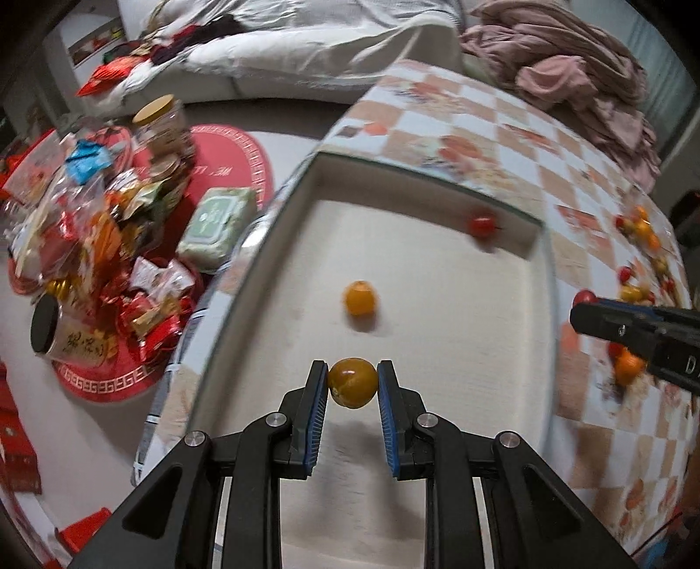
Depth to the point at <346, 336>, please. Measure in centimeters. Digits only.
17.4
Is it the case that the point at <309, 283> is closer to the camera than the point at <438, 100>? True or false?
true
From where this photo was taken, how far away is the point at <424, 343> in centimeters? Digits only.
17.4
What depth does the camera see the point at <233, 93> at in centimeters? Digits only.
99.7
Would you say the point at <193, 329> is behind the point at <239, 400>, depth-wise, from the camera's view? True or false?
true
